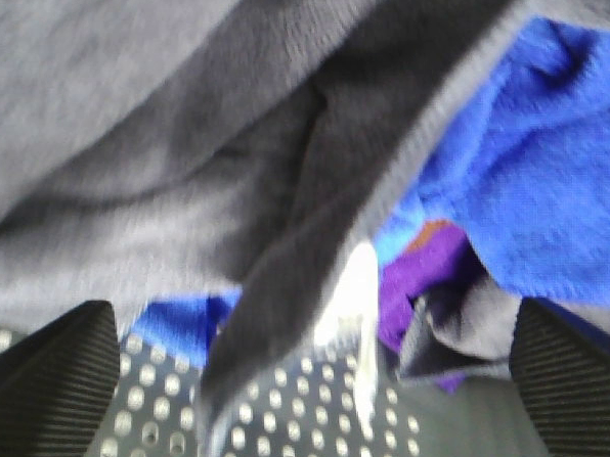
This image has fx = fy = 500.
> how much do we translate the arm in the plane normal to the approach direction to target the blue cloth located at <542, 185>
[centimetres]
6.5 cm right and 2.6 cm up
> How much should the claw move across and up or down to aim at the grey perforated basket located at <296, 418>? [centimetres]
0.7 cm left and 8.7 cm down
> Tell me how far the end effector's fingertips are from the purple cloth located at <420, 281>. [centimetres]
9.9 cm
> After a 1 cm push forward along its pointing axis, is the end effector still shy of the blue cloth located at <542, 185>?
Yep
